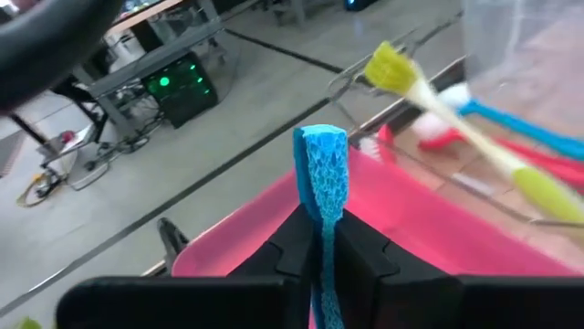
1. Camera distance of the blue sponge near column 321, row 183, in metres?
Looks like 0.089 metres.
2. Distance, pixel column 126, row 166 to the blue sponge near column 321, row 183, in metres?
I'd say 2.906 metres.
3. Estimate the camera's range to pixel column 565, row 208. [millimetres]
That's 181 millimetres.
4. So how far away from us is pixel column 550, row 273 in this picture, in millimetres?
Pixel column 550, row 273 sits about 159 millimetres away.
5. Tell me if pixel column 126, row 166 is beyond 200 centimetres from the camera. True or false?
True
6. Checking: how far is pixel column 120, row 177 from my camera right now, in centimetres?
Its depth is about 246.6 centimetres.
